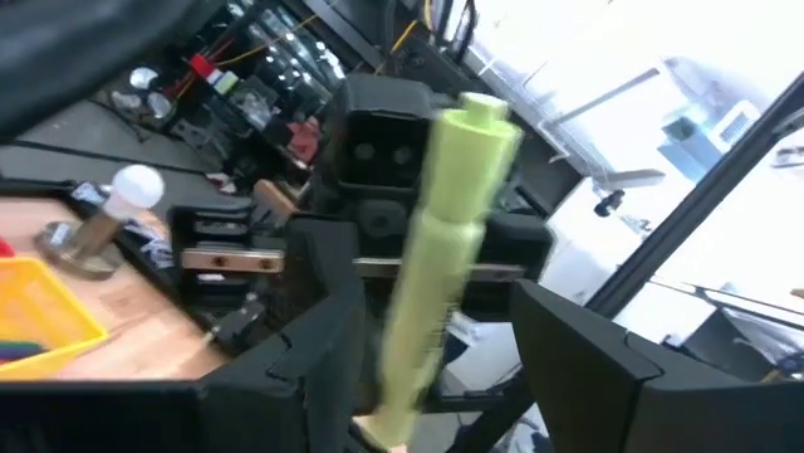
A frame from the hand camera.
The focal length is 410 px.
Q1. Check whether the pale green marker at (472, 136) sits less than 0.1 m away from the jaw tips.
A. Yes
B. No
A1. A

